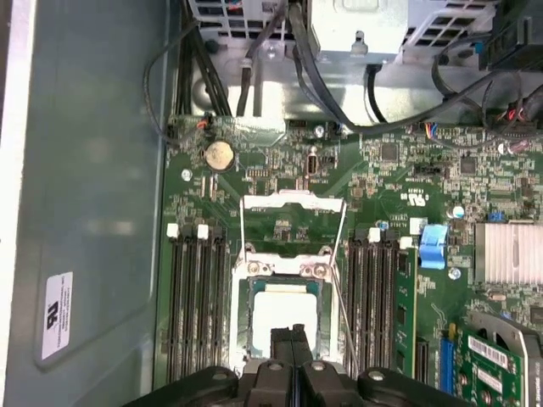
sensor-to-spot at pixel <278, 326> distance: 8.8 in
the spot at pixel <97, 25> camera depth: 5.6 in
straight-line distance the spot at pixel <278, 326> to the spot at pixel <97, 25>: 7.6 in
distance from camera to the spot at pixel <355, 386>: 3.8 in
the spot at pixel <352, 313> observed depth: 9.2 in
the spot at pixel <366, 324> z-depth: 9.2 in
